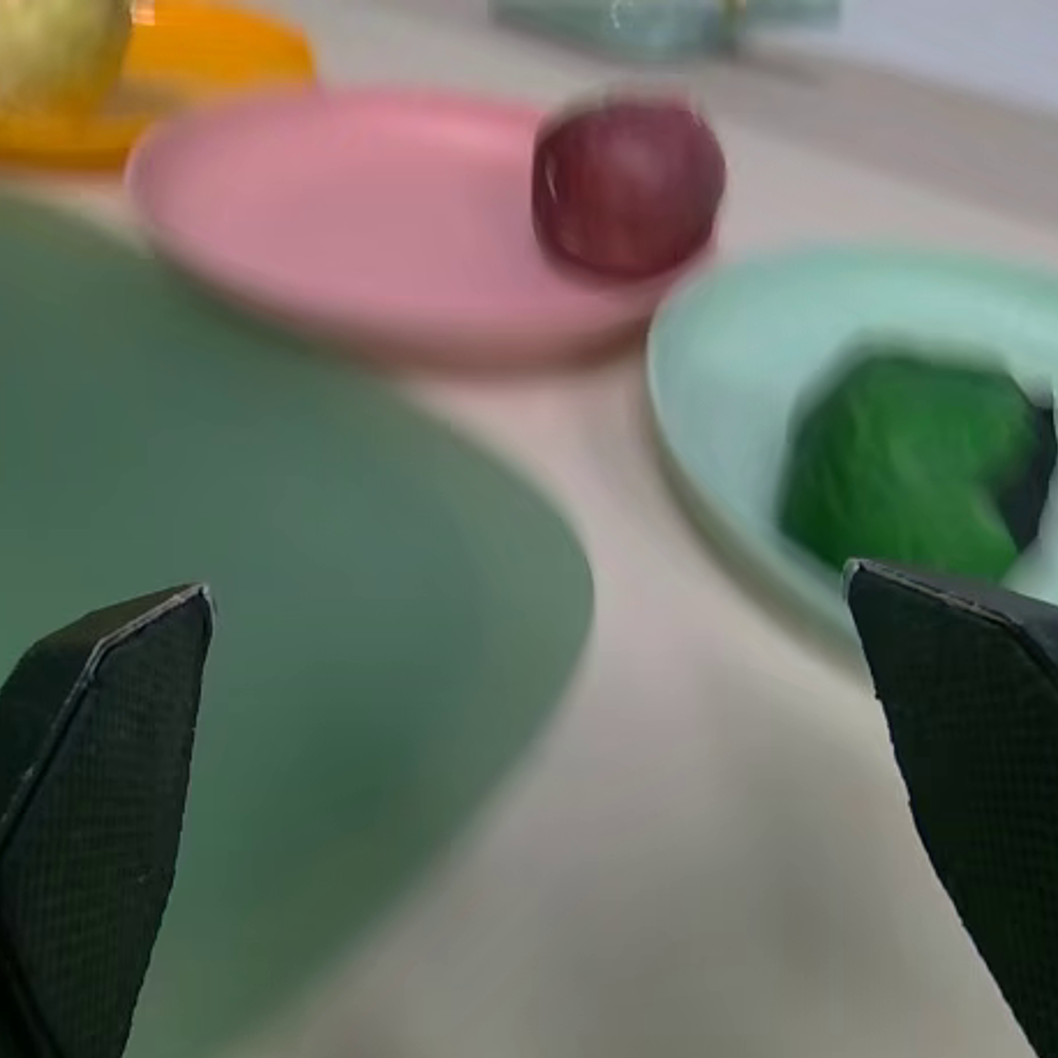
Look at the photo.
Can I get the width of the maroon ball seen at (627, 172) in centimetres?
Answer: Approx. 6.1 centimetres
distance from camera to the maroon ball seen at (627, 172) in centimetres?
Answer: Approx. 27.2 centimetres
